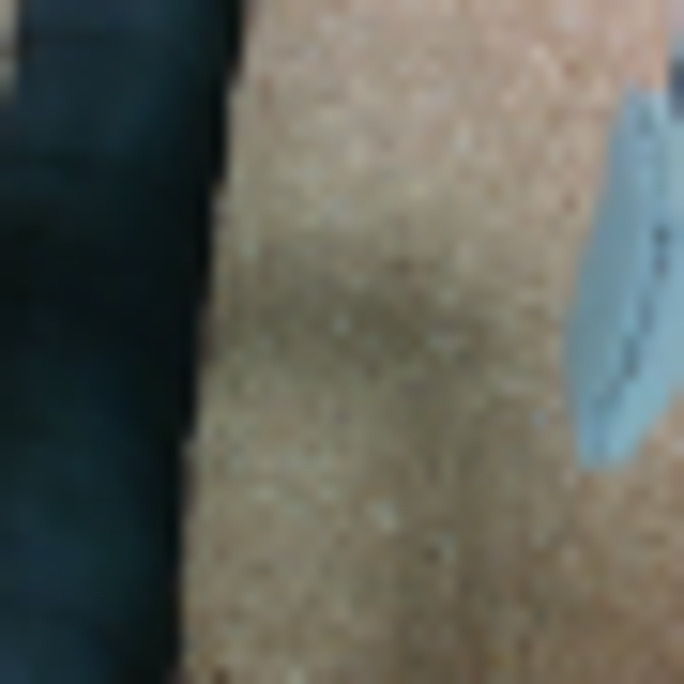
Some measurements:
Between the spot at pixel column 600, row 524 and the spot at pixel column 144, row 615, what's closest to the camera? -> the spot at pixel column 144, row 615
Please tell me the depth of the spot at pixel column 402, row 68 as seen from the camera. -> 15.2 inches
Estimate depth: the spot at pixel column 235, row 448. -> 13.3 inches
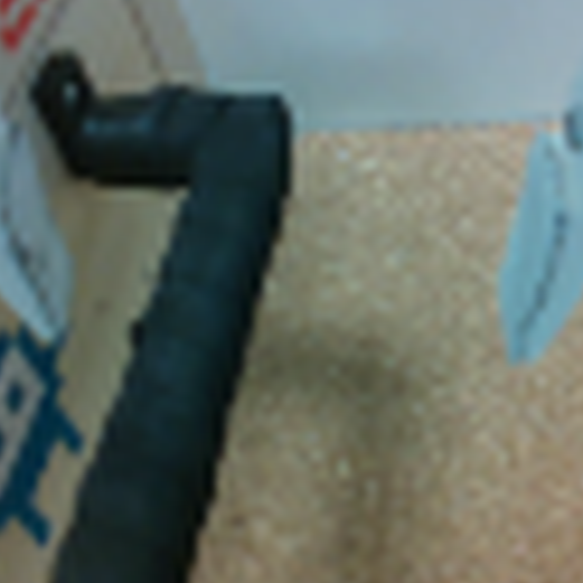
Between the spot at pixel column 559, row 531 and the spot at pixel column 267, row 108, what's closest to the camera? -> the spot at pixel column 267, row 108
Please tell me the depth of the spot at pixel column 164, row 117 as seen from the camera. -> 12.3 inches
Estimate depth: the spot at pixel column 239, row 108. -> 12.1 inches
